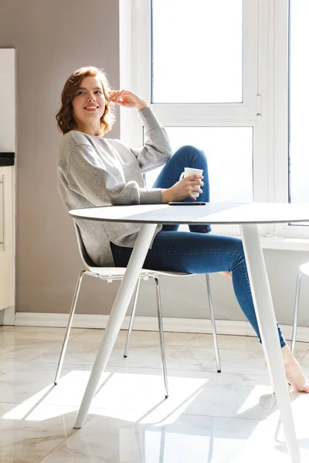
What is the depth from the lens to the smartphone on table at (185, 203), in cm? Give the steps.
Edges: (168, 203), (206, 203)
Real size across the line of sight ≈ 12.8 cm
Size in pixels = 206 − 168 = 38 px
Focal length ≈ 740 px
Depth = focal length × real size ÷ size in pixels = 740 × 12.8 ÷ 38 = 249.3 cm
